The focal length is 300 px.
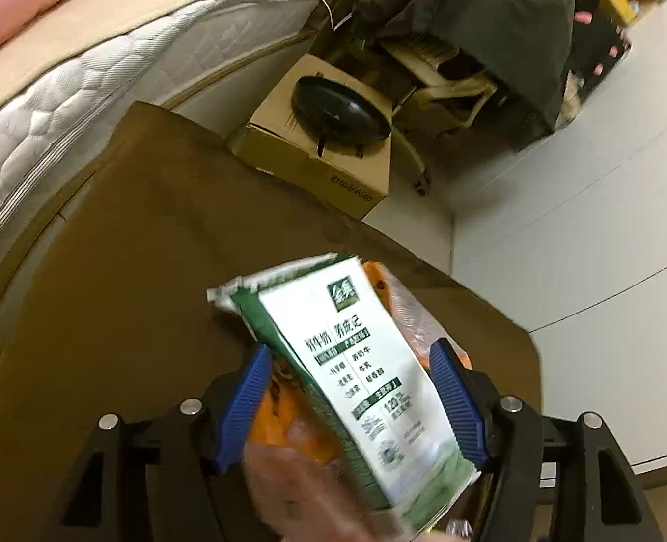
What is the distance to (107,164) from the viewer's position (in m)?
0.15

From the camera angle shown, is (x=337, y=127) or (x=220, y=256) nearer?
(x=220, y=256)

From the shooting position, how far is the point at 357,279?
5.54 inches

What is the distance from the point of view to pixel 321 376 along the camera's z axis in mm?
112

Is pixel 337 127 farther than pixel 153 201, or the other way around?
pixel 337 127

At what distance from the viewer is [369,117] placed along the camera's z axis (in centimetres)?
67.9

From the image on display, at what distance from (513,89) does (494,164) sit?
2.195 ft

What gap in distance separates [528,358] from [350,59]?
135.3 centimetres

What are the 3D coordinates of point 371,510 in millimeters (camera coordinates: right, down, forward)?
(14, 98, 94)

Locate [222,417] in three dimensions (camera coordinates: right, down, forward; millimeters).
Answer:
(-31, 40, 71)

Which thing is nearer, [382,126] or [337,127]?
[337,127]

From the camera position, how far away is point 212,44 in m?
0.40

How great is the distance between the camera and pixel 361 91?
75.9cm

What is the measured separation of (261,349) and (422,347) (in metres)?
0.08

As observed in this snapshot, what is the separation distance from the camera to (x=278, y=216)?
0.655 ft

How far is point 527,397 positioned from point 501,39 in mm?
745

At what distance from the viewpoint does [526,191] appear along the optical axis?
0.91 meters
